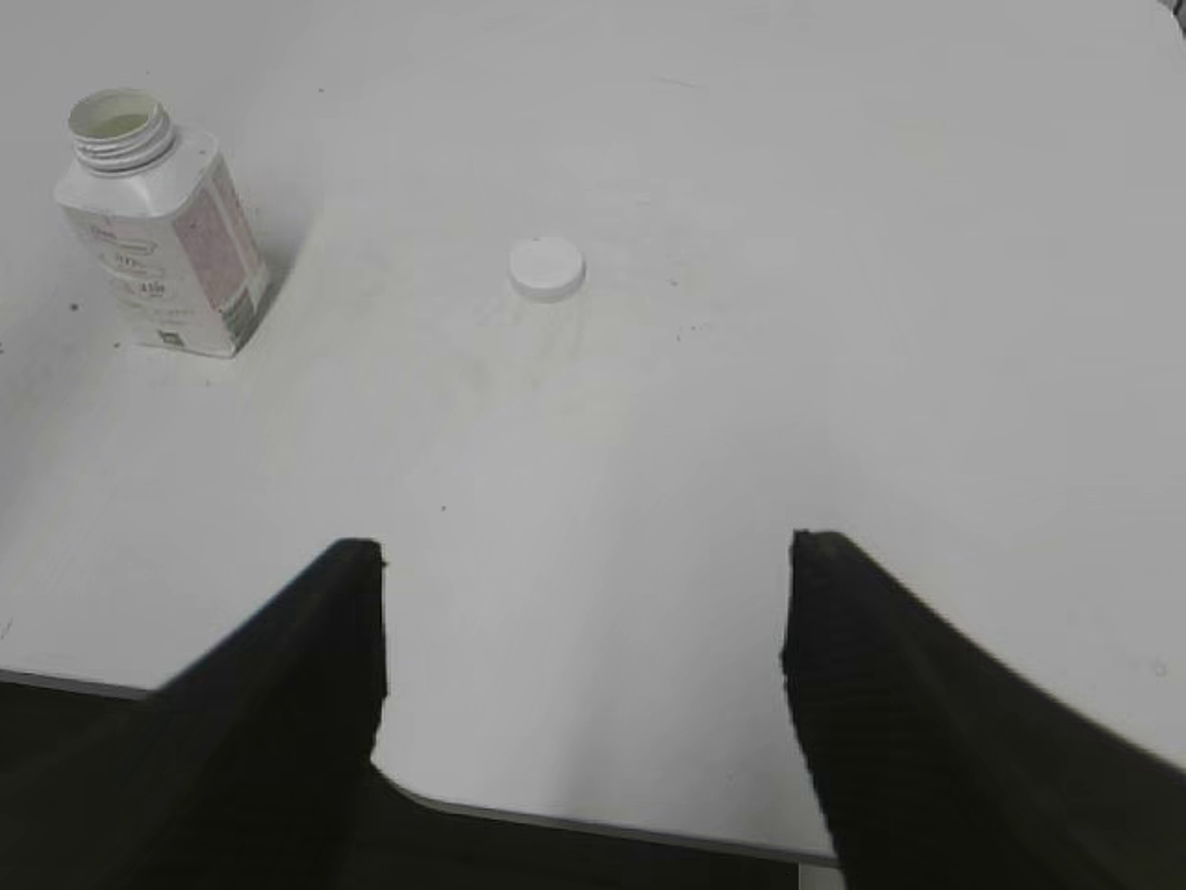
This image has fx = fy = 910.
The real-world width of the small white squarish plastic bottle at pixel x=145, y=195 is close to 0.065 metres.
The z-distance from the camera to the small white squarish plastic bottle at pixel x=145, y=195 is 0.369 metres.
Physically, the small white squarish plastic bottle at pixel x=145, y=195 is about 0.126 metres in length.
